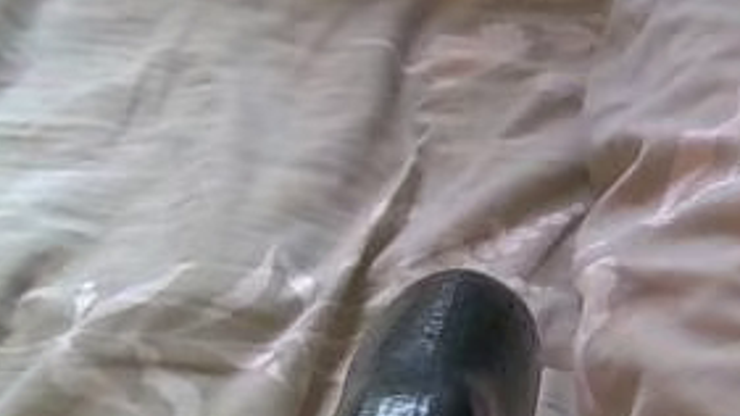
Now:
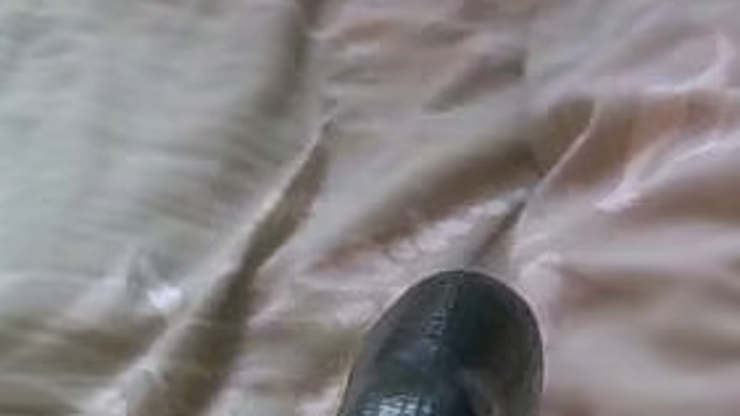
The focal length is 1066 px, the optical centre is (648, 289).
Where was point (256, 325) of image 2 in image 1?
[372, 308]
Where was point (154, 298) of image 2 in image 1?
[293, 285]
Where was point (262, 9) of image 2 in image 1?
[364, 47]
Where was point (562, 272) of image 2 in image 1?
[617, 271]
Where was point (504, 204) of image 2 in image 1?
[564, 215]
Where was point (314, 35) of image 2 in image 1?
[407, 70]
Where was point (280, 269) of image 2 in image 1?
[389, 264]
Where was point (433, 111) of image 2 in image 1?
[507, 137]
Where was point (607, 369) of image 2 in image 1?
[652, 344]
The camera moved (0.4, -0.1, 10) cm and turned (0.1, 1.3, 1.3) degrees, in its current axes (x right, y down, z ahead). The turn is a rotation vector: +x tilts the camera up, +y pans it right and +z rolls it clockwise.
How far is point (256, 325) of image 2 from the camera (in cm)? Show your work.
In image 1: (372, 308)
Lens distortion: small
With the camera's turn undone = (372, 308) rotated by (-0.1, -1.3, -1.3) degrees = (347, 317)
Shift in x = 347 - 256 = 91 px
Pixels from centre = 347 - 648 = -301 px
Depth = (focal length * move right - pixels from centre * move ahead) / shift = (1066 * 0.4 - (-301) * 10) / 91 = (426.4 - (-3010)) / 91 = 3436.4 / 91 = 37.8 cm
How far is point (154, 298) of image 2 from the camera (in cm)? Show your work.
In image 1: (293, 285)
Lens distortion: small
With the camera's turn undone = (293, 285) rotated by (-0.1, -1.3, -1.3) degrees = (266, 295)
Shift in x = 266 - 154 = 112 px
Pixels from centre = 266 - 648 = -382 px
Depth = (focal length * move right - pixels from centre * move ahead) / shift = (1066 * 0.4 - (-382) * 10) / 112 = (426.4 - (-3820)) / 112 = 4246.4 / 112 = 37.9 cm
